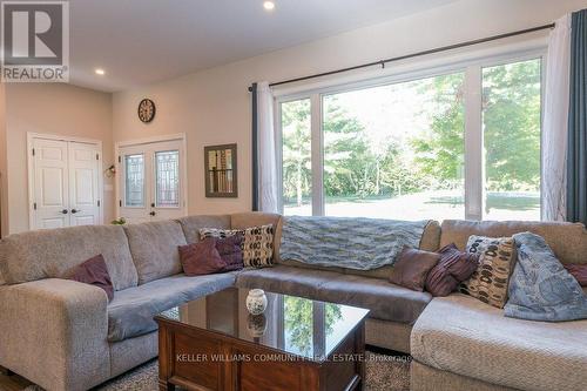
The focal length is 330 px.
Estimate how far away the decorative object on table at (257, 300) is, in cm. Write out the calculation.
Edge pixels: (256, 288), (256, 315)
True span ≈ 14.7 cm
Span in pixels = 315 − 288 = 27 px
Distance = focal length × true span / span in pixels = 330 × 14.7 / 27 = 179.7 cm
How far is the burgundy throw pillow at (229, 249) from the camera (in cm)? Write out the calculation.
Edge pixels: (229, 235), (229, 271)
True span ≈ 33.8 cm
Span in pixels = 271 − 235 = 36 px
Distance = focal length × true span / span in pixels = 330 × 33.8 / 36 = 309.8 cm
